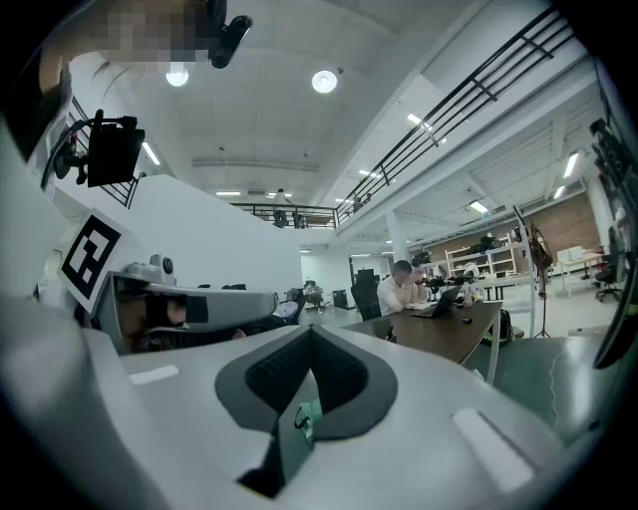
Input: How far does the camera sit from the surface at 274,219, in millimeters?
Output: About 4726 mm.
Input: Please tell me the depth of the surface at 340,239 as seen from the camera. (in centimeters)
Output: About 490.8 cm.
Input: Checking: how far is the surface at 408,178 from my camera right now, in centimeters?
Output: About 226.3 cm.
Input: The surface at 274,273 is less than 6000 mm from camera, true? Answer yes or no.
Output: Yes.
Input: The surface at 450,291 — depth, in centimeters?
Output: About 79.4 cm.
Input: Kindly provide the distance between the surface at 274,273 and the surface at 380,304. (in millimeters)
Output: About 1941 mm.
